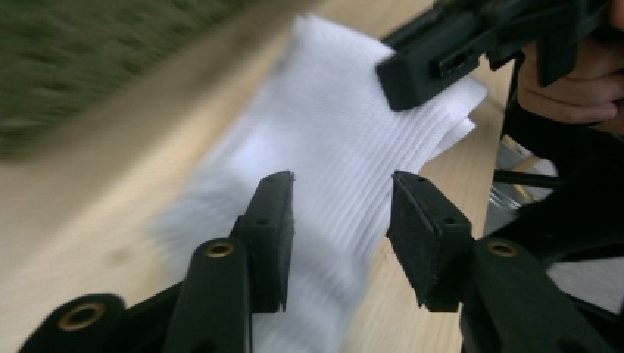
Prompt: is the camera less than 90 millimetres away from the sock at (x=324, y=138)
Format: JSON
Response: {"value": false}

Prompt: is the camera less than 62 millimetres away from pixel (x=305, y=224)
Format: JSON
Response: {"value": false}

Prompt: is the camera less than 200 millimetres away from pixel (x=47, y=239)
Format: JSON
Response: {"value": true}

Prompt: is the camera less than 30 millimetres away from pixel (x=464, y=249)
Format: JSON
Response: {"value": false}

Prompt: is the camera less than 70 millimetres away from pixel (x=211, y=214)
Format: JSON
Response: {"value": false}

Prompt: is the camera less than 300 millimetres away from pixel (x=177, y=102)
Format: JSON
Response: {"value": true}

